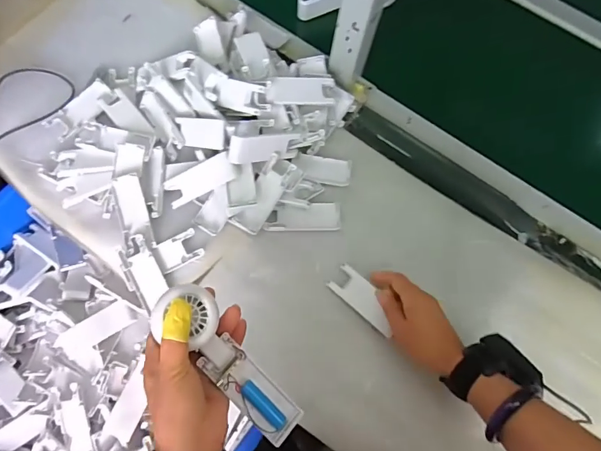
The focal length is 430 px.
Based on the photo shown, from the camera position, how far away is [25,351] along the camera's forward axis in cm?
64.1

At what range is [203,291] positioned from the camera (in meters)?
0.383

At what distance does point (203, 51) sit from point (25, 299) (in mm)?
467

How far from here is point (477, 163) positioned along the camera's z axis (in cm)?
64.9

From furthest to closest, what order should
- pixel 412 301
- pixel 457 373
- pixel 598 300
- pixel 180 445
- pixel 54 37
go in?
1. pixel 54 37
2. pixel 598 300
3. pixel 412 301
4. pixel 457 373
5. pixel 180 445

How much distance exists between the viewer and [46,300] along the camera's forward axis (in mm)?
630

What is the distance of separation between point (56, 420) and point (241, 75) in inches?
21.04

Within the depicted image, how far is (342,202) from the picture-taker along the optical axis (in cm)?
59.5

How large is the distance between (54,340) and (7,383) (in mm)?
86

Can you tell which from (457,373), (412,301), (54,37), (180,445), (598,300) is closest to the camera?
(180,445)

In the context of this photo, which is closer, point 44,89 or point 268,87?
point 268,87

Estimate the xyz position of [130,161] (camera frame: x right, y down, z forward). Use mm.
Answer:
(-232, -87, 562)

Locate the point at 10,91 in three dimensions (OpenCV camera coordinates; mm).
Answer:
(-437, -202, 605)

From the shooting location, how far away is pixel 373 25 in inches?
21.76

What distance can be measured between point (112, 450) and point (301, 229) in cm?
38.4

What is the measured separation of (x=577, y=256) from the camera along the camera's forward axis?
60.6cm

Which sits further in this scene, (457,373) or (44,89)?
(44,89)

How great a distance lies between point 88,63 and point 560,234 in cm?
76.4

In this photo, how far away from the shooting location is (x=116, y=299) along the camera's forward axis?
59.6 centimetres

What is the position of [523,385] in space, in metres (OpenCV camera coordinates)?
(0.219, 0.157, 0.445)

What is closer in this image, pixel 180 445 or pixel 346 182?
pixel 180 445

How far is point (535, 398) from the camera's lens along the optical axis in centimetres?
42.6

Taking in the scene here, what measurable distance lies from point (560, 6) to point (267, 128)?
22.54 inches
